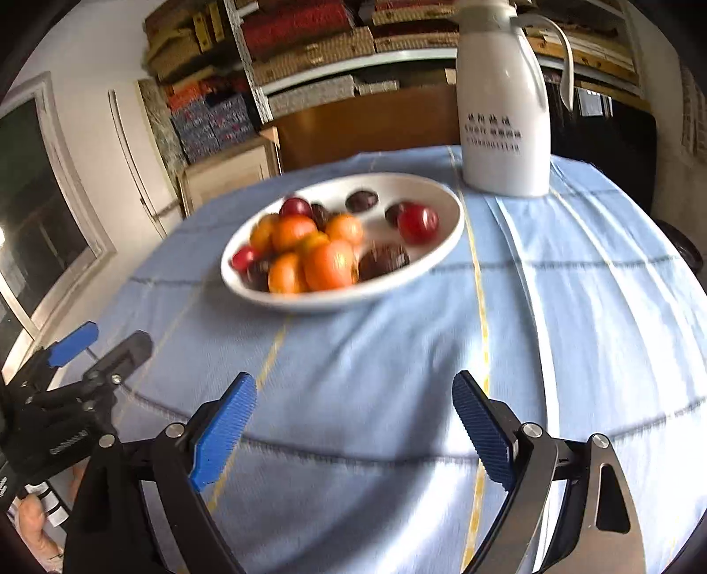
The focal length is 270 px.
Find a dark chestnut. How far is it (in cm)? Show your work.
Pixel: (362, 200)
Edges: (346, 208), (376, 193)
Apparent size = √((376 − 346)² + (208 − 193)²) = 34 px
True size ≈ 4.1 cm
Depth = focal length × true size / apparent size = 270 × 4.1 / 34 = 32.6 cm
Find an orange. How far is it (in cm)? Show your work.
Pixel: (286, 277)
Edges: (267, 279), (303, 271)
Apparent size = √((303 − 267)² + (279 − 271)²) = 37 px
True size ≈ 2.9 cm
Depth = focal length × true size / apparent size = 270 × 2.9 / 37 = 21.2 cm
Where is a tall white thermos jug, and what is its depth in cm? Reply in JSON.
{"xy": [502, 96], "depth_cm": 22.3}
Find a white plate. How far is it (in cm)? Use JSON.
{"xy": [393, 188], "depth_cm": 33.4}
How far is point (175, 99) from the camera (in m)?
0.965
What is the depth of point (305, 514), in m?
0.112
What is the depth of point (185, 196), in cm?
121.9
